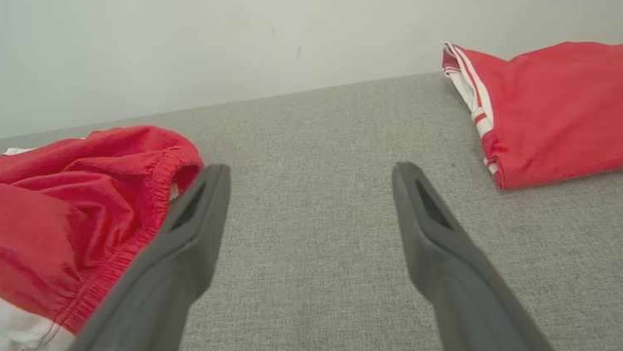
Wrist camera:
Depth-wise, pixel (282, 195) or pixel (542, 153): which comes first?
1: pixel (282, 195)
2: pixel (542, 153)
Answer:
2
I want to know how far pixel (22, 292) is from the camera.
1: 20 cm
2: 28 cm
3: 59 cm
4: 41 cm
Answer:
1
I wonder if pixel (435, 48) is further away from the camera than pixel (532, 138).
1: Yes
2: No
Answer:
1
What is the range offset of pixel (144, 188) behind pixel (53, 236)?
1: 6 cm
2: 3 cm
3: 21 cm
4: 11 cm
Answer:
1
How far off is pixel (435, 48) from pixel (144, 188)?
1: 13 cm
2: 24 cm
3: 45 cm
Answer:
3
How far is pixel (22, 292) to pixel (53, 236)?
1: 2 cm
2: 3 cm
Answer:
2
